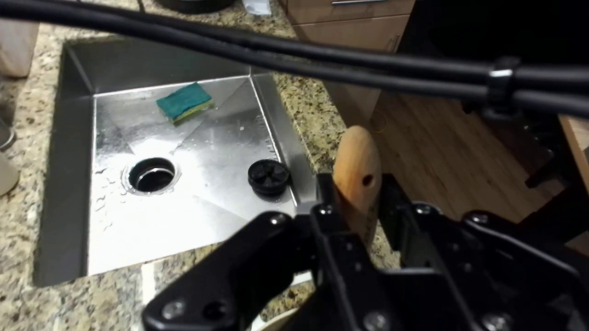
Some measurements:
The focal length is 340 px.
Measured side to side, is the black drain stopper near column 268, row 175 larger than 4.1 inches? No.
